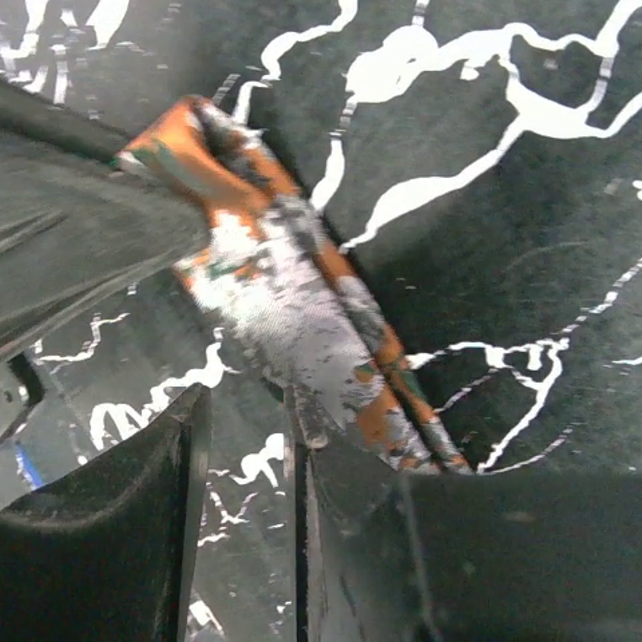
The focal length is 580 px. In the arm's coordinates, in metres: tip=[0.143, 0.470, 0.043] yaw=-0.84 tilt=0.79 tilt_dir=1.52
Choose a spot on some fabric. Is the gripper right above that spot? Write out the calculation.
Fabric: pixel (270, 280)
Going straight down, the gripper lands at: (268, 380)
Error right in the picture ~ 0.001 m
Error up in the picture ~ 0.028 m
Picture right, in the arm's axes = (cos(yaw), sin(yaw)) = (cos(-0.84), sin(-0.84)) = (0.667, -0.745)
Picture up, in the arm's axes = (-sin(yaw), cos(yaw)) = (0.745, 0.667)
Move = error right * picture right + error up * picture up = 0.001 * (0.667, -0.745) + 0.028 * (0.745, 0.667) = (0.022, 0.018) m
Target = tip + move = (0.143, 0.470) + (0.022, 0.018) = (0.165, 0.488) m
Distance to move = sqrt(0.022**2 + 0.018**2) = 0.028 m
Lined up (within 0.02 m)? 0.028 >= 0.02, so no
